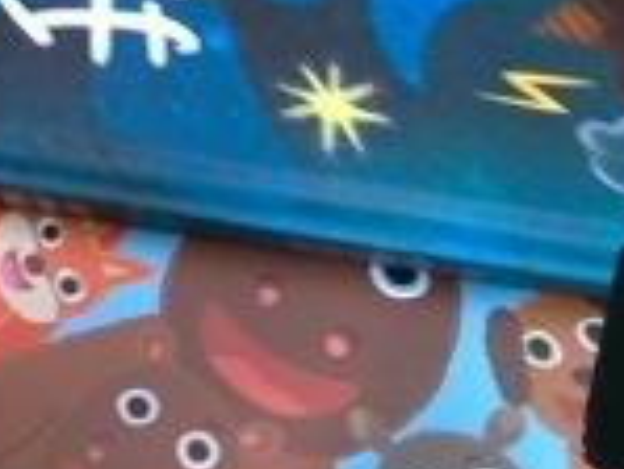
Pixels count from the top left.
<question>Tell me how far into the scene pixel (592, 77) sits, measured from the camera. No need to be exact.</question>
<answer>17 cm</answer>
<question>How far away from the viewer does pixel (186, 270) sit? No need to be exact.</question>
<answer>14 cm</answer>
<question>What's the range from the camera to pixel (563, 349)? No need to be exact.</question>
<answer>15 cm</answer>
